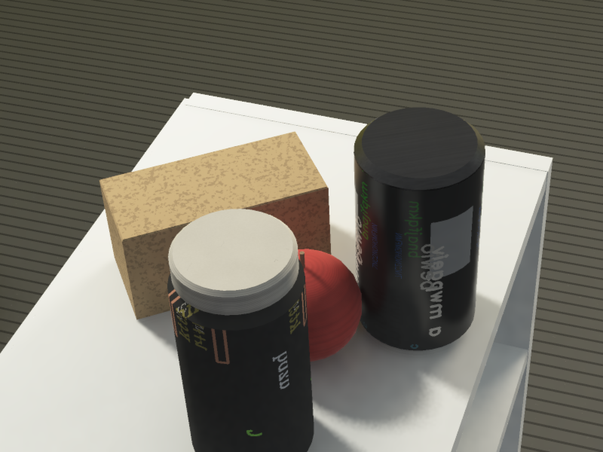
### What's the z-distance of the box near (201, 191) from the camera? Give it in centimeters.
70.7 cm

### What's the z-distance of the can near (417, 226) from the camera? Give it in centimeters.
62.8 cm

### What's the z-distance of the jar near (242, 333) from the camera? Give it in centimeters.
55.6 cm

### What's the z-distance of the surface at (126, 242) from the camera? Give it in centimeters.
68.1 cm

